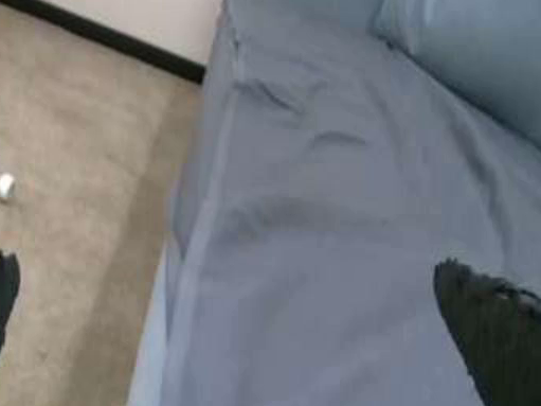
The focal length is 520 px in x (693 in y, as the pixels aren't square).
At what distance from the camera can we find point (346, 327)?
12.10 inches

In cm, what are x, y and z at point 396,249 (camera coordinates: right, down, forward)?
(9.4, 2.8, 41.3)

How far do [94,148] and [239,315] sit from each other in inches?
36.01

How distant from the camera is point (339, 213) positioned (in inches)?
16.71

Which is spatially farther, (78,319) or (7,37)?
(7,37)

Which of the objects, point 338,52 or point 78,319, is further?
point 338,52

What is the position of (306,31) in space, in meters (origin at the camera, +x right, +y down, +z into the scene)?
(0.062, -0.237, 1.013)

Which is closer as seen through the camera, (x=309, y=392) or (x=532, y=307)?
(x=532, y=307)

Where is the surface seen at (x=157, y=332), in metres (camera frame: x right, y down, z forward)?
(-0.064, 0.055, 0.283)

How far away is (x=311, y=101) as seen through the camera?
656 millimetres

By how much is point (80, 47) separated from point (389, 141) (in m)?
1.19

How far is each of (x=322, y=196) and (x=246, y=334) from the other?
0.19 meters

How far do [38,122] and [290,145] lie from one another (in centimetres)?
80.0

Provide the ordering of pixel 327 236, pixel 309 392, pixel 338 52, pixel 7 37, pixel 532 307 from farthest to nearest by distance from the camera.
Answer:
pixel 7 37 > pixel 338 52 > pixel 327 236 > pixel 309 392 > pixel 532 307

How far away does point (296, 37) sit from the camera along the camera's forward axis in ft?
3.10

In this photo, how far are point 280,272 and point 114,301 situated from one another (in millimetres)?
516

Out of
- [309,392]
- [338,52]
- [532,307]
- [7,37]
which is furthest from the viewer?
[7,37]

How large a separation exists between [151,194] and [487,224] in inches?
26.88

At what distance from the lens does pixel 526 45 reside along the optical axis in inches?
39.07

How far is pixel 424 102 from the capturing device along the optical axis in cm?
88.8

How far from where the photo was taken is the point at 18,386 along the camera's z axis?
57.8 cm

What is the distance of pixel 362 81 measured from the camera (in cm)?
86.0

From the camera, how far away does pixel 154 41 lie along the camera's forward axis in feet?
5.36
